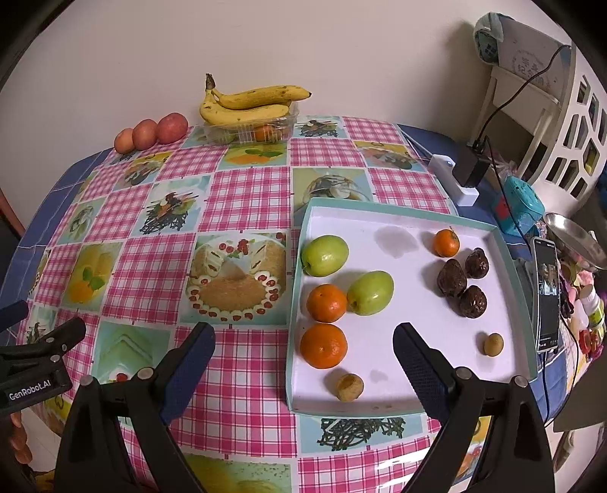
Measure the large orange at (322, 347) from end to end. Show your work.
Physical size ≈ 3.7 cm
Endpoints: (309, 364), (338, 327)
Size in pixels = √((338 - 309)² + (364 - 327)²) = 47 px
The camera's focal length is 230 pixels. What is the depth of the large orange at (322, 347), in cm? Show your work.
Distance = focal length · physical size / size in pixels = 230 · 3.7 / 47 = 18.1 cm
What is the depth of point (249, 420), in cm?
16.0
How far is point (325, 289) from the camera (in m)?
0.20
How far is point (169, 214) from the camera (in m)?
0.29
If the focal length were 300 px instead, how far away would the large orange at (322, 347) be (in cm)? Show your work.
Distance = focal length · physical size / size in pixels = 300 · 3.7 / 47 = 23.6 cm
